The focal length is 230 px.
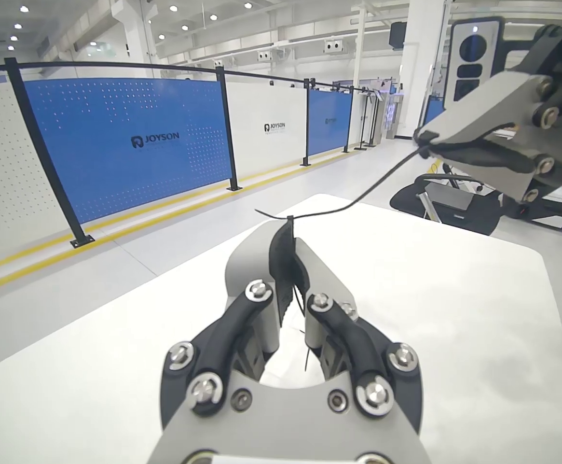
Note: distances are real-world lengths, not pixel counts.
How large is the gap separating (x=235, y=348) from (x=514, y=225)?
2.647 m

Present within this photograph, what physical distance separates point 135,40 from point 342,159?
425.6cm

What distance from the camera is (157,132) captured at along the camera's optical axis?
6.023ft

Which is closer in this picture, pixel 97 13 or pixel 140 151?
pixel 140 151

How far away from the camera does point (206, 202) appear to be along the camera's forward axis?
229.1 centimetres

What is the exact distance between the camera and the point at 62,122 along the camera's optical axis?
4.585 feet

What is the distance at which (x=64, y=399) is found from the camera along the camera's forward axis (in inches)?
9.24

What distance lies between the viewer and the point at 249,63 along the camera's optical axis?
5231 mm

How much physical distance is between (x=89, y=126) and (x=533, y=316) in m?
2.199

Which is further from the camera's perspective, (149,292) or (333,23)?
(333,23)

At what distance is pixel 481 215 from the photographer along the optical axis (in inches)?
34.65

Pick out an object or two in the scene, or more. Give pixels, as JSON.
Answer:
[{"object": "thin black zip tie", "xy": [361, 198]}]

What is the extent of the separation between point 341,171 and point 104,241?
2.804 meters

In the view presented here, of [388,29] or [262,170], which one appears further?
[388,29]

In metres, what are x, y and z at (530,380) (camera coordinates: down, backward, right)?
(0.177, -0.229, 0.296)

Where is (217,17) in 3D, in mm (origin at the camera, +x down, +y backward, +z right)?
(-4753, -5010, -1419)

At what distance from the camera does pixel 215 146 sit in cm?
226.3

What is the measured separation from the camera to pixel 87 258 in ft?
4.914
